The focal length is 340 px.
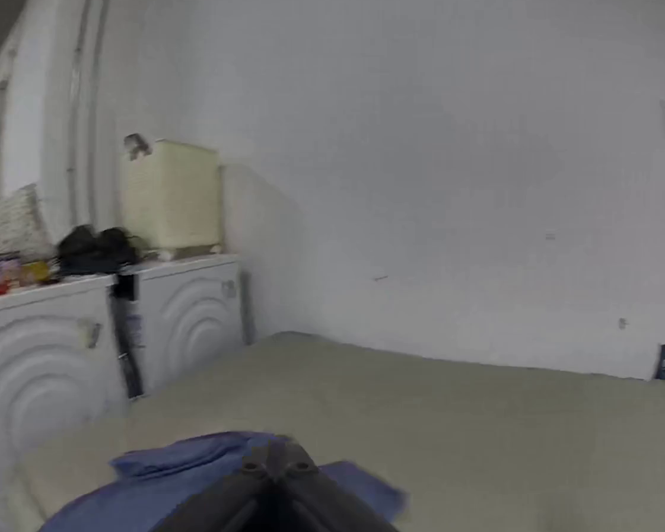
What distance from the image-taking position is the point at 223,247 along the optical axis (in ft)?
5.172

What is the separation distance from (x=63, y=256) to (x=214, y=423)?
70.9cm

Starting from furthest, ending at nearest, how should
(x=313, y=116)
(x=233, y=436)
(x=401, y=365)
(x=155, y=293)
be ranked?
(x=313, y=116)
(x=401, y=365)
(x=155, y=293)
(x=233, y=436)

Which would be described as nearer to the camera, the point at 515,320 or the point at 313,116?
the point at 515,320

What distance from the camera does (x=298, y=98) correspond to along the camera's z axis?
4.485 feet

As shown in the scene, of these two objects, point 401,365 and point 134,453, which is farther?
point 401,365

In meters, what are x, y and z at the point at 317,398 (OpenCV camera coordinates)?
(-0.033, 0.348, 0.842)

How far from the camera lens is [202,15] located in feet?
4.939

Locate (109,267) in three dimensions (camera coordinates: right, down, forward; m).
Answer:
(-0.674, -0.010, 0.873)

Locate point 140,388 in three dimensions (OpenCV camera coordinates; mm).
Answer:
(-624, 394, 924)

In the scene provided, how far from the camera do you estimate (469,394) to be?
0.874 metres

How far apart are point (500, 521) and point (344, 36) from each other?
1641mm

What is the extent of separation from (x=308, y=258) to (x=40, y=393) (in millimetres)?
1108

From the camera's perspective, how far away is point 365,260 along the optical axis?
4.391 feet

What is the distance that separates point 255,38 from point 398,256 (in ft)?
4.108

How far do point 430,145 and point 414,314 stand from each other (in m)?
0.642

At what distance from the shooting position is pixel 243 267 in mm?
1562

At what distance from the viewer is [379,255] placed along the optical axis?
1.314 metres

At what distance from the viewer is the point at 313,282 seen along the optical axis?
1.433m

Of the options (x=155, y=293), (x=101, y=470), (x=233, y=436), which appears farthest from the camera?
(x=155, y=293)

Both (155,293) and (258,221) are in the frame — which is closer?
(155,293)

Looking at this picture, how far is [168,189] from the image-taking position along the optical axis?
1.192 meters

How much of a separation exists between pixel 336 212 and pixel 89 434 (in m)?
1.151
